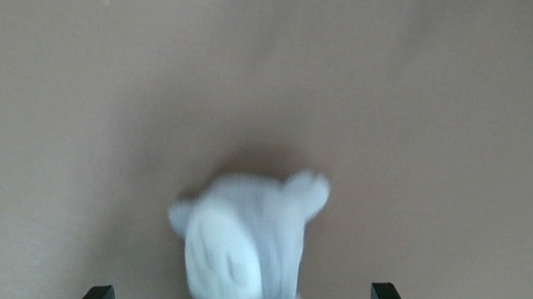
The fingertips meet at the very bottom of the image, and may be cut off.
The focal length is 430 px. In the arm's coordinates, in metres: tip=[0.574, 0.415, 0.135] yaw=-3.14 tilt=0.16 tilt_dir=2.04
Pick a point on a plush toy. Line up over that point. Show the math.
Plush toy: pixel (241, 228)
Spot straight below the gripper: (240, 171)
Offset right in the picture ≈ 0.000 m
Offset up in the picture ≈ -0.010 m
Picture right, in the arm's axes = (cos(yaw), sin(yaw)) = (cos(-3.14), sin(-3.14)) = (-1.000, -0.002)
Picture up, in the arm's axes = (-sin(yaw), cos(yaw)) = (0.002, -1.000)
Move = offset right · picture right + offset up · picture up = 0.000 · (-1.000, -0.002) + (-0.010) · (0.002, -1.000) = (0.000, 0.010) m
Target = tip + move = (0.574, 0.415) + (0.000, 0.010) = (0.574, 0.425) m
Distance to move = √(0.000² + 0.010²) = 0.010 m
Lined up to begin with (within 0.02 m)? 0.010 < 0.02, so yes
